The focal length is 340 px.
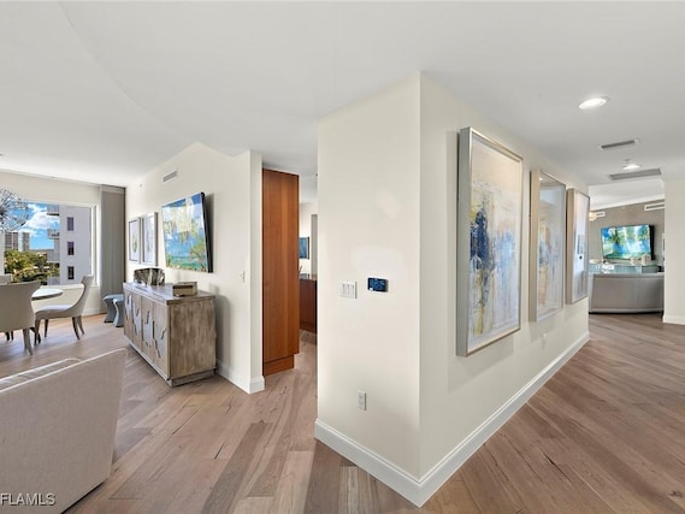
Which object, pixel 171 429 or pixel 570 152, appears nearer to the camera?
pixel 171 429

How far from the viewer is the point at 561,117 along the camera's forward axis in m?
2.39

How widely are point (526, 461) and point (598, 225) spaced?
10.3 m

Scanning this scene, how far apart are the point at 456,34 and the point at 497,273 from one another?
1.55m

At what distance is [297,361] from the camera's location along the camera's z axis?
420cm

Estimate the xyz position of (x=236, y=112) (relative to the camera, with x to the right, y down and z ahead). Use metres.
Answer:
(-0.71, -0.98, 2.34)

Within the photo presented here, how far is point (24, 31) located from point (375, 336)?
2811 millimetres

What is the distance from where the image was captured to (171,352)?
11.2 ft

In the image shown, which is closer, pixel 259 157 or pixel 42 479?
pixel 42 479

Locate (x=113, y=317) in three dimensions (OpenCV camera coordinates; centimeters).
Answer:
(-412, 109, 637)

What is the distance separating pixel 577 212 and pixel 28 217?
7839 mm

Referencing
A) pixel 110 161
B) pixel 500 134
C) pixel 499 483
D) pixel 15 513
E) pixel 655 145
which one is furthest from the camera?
pixel 110 161

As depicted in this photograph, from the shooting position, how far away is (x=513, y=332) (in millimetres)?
2578

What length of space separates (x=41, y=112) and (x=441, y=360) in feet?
13.9

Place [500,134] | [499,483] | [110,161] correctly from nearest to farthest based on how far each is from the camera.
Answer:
[499,483] < [500,134] < [110,161]

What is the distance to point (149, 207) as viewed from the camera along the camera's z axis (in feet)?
19.2

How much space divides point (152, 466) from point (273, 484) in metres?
0.82

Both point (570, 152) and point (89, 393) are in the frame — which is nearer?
point (89, 393)

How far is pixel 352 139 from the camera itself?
85.9 inches

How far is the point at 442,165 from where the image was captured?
195 centimetres

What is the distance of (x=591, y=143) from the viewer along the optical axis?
2978 millimetres

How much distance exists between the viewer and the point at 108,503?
1.90 m

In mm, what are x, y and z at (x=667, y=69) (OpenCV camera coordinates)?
(1742, -1005, 1745)
